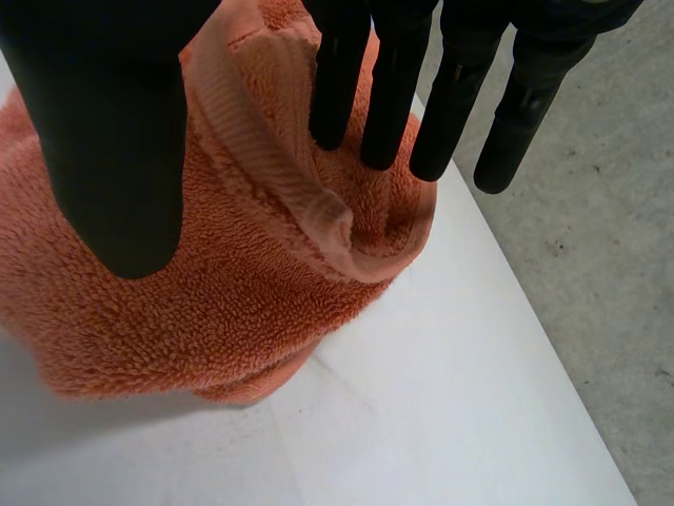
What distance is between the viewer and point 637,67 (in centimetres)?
54.5

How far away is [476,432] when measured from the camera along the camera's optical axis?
0.318 metres

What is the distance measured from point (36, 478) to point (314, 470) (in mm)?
112

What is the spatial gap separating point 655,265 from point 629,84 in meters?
0.243

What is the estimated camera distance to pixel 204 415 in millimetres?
169

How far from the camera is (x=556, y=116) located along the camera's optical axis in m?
0.603

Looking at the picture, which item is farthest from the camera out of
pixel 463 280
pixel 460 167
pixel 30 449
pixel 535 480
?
pixel 460 167

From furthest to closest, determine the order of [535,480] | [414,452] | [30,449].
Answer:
[535,480] > [414,452] > [30,449]

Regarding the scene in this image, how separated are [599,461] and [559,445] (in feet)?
0.452

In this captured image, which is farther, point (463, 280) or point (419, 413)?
point (463, 280)

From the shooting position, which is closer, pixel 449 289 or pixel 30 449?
pixel 30 449

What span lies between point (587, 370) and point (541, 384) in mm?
151

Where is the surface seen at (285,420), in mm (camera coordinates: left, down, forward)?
(23, 81, 196)

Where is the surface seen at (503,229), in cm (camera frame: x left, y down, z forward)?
(-26.8, -3.2, 65.1)

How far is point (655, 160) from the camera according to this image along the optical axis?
0.535 metres

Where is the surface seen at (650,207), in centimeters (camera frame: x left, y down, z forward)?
(-41.6, -5.6, 54.0)

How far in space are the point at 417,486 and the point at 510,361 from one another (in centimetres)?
24.8

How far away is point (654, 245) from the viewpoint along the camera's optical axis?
537 millimetres

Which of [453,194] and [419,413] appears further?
[453,194]

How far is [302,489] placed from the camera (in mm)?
185

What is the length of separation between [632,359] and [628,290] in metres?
0.094

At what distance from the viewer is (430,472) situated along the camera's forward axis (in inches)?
10.04

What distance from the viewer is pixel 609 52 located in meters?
0.564
